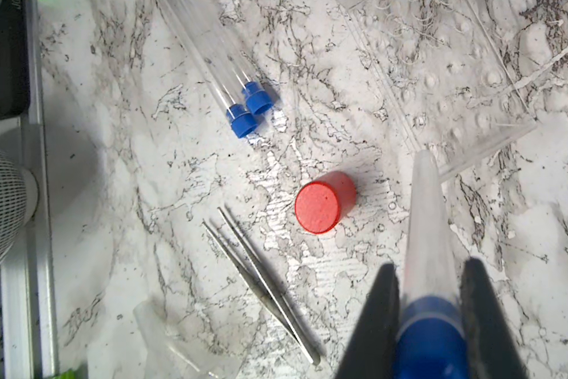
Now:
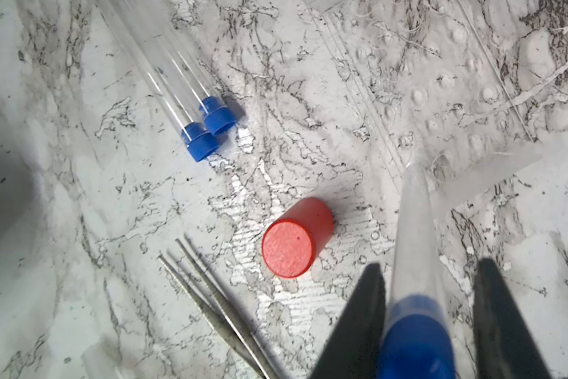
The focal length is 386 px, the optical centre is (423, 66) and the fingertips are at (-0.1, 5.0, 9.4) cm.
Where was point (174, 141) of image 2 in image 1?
[219, 121]
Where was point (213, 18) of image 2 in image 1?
[254, 15]
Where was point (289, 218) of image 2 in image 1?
[318, 182]
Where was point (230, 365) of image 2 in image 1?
[262, 324]
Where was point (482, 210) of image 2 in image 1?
[488, 183]
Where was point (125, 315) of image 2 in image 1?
[171, 276]
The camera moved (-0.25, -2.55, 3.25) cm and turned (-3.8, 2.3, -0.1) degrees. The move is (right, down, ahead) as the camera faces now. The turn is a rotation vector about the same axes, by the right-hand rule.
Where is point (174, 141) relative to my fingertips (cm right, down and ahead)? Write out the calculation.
Match in image 1: (219, 121)
Lens distortion: small
With the camera's turn undone = (219, 121) rotated by (3.8, -2.3, 0.1) degrees = (200, 96)
Shift in y = 96 - 141 = -45 px
Pixels from centre = 96 - 66 = 30 px
Depth = (focal length * move down - pixels from centre * move ahead) / shift = (386 * (-2.55) - 30 * 3.25) / (-45) = (-984.3 - 97.5) / (-45) = -1081.8 / (-45) = 24.0 cm
Right of the camera ~ -15.5 cm
Down from the camera ~ 4.4 cm
Offset = (right, down, depth) - fingertips = (-15.5, 4.4, 24.0) - (-0.1, 5.0, 9.4) = (-15.4, -0.6, 14.6) cm
Would the fingertips close on that exact spot? no
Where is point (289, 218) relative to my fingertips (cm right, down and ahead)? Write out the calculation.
Match in image 1: (318, 182)
Lens distortion: small
With the camera's turn undone = (318, 182) rotated by (3.8, -2.3, 0.1) degrees = (303, 156)
Shift in y = 156 - 218 = -62 px
Pixels from centre = 156 - 66 = 90 px
Depth = (focal length * move down - pixels from centre * move ahead) / shift = (386 * (-2.55) - 90 * 3.25) / (-62) = (-984.3 - 292.5) / (-62) = -1276.8 / (-62) = 20.6 cm
Right of the camera ~ -7.2 cm
Down from the camera ~ 7.6 cm
Offset = (right, down, depth) - fingertips = (-7.2, 7.6, 20.6) - (-0.1, 5.0, 9.4) = (-7.1, 2.6, 11.2) cm
Would the fingertips close on that exact spot? no
